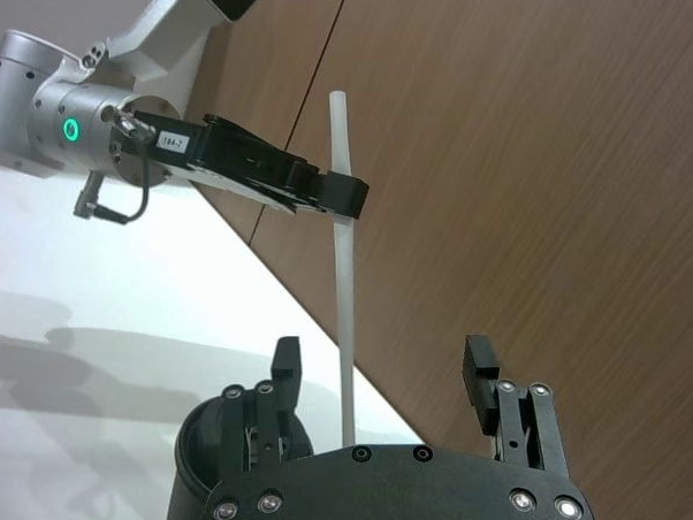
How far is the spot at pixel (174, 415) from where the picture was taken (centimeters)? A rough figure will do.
Around 41 cm.
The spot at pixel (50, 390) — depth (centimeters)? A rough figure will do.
38 cm or so.
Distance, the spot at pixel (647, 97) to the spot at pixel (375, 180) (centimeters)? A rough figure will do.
Roughly 30 cm in a straight line.
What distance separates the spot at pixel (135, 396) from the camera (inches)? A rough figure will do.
16 in or so.
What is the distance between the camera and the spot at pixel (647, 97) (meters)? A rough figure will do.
The spot at pixel (647, 97) sits about 0.37 m away.
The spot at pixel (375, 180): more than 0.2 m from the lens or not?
yes
